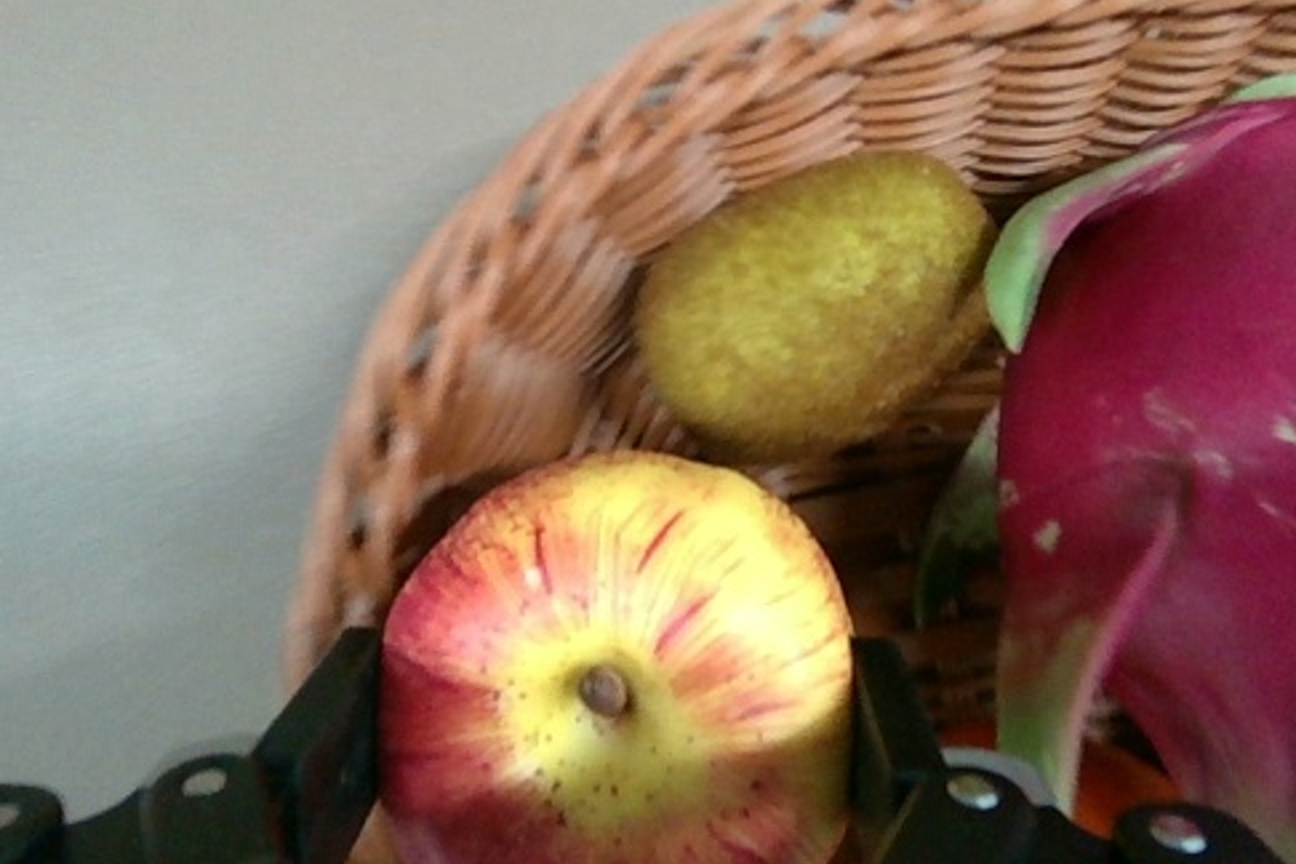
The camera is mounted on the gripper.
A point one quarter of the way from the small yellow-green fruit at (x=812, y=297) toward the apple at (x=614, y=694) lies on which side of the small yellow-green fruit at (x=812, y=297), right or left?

Left.

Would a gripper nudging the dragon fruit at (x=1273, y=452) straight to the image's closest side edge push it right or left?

Right.

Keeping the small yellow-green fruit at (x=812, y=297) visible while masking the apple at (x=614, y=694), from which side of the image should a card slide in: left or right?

Left.

